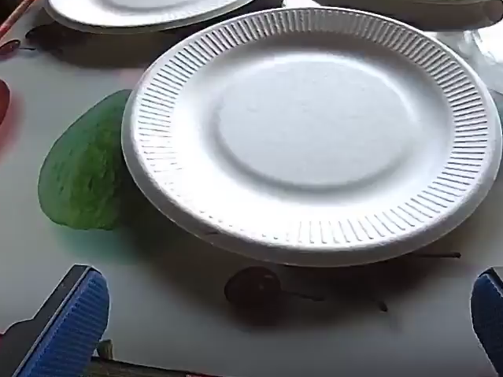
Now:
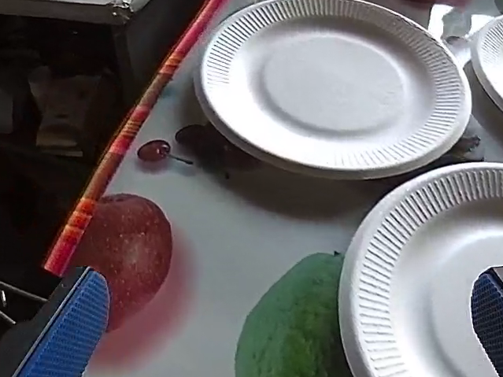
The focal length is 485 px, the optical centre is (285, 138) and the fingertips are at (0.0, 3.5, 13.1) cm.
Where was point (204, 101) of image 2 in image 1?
[48, 6]
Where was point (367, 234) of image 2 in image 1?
[156, 67]
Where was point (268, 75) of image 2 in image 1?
out of view
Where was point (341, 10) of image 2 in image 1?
out of view
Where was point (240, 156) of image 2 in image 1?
[73, 36]
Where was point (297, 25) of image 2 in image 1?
out of view
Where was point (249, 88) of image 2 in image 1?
out of view
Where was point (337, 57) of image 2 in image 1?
out of view
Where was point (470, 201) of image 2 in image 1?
[268, 35]
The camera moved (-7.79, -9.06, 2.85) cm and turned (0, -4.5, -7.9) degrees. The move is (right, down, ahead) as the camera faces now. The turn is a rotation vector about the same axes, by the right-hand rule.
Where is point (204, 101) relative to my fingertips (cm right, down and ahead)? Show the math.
Match in image 1: (48, 6)
Lens distortion: too large to triangulate
Depth by eye ≈ 27.5 cm
Right of the camera = (x - centre x) · depth / focal length = (204 - 285) · 27.5 / 485 = -4.6 cm
Down from the camera = (y - centre y) · depth / focal length = (101 - 138) · 27.5 / 485 = -2.1 cm
From the fingertips = (right, down, depth) - fingertips = (-4.6, -2.1, 27.5) - (0.0, 3.5, 13.1) = (-4.6, -5.6, 14.4) cm
If I closed now, would that point be between the fingertips? no
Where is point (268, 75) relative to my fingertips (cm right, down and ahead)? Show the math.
Match in image 1: out of view, so can't triangulate
Depth by eye ≈ 31.0 cm
Right of the camera = (x - centre x) · depth / focal length = (268 - 285) · 31.0 / 485 = -1.1 cm
Down from the camera = (y - centre y) · depth / focal length = (75 - 138) · 31.0 / 485 = -4.0 cm
From the fingertips = (right, down, depth) - fingertips = (-1.1, -4.0, 31.0) - (0.0, 3.5, 13.1) = (-1.1, -7.5, 17.9) cm
If I closed now, would that point be between the fingertips? no
